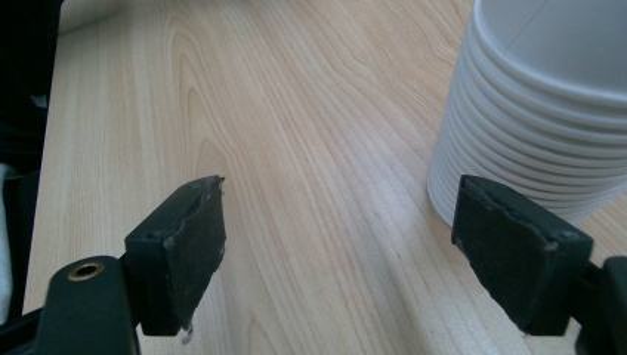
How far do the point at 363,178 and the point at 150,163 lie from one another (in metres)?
0.149

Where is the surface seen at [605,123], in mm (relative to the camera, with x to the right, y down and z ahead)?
(73, -13, 80)

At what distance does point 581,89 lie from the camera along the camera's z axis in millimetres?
77

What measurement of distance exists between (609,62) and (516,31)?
21 mm

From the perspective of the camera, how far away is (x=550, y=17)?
0.072 m

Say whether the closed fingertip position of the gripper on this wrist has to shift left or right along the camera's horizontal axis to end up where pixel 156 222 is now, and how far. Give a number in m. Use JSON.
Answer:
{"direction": "left", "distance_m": 0.043}

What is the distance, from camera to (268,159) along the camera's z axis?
0.688 feet

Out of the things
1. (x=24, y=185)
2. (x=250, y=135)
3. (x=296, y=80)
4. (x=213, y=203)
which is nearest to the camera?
(x=213, y=203)

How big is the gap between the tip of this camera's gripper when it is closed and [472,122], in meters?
0.052

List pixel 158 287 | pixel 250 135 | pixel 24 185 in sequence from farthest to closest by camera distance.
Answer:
pixel 24 185, pixel 250 135, pixel 158 287

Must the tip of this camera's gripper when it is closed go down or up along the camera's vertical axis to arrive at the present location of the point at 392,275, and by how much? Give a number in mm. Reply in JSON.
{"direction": "down", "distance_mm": 42}

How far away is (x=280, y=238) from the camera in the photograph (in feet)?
0.588

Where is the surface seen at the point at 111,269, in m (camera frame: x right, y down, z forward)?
(-0.040, 0.019, 0.064)

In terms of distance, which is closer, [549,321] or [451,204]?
[549,321]

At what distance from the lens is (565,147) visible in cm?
9.0

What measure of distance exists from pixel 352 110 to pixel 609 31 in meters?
0.156

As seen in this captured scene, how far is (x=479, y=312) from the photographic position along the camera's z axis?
14.4 cm

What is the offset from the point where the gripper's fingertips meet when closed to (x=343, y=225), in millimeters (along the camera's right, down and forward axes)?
(8, 20, 65)

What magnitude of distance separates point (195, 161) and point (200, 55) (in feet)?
0.381

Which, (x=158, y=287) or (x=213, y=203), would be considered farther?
(x=213, y=203)

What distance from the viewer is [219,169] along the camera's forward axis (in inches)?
8.33

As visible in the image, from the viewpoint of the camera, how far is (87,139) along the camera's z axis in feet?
0.819

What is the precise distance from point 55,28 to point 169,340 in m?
0.355

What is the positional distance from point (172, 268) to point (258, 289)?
10.9 centimetres

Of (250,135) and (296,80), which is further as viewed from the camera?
(296,80)

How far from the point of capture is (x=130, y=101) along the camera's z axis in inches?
10.40

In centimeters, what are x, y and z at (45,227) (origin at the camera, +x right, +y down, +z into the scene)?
(-17.8, 3.3, 21.3)
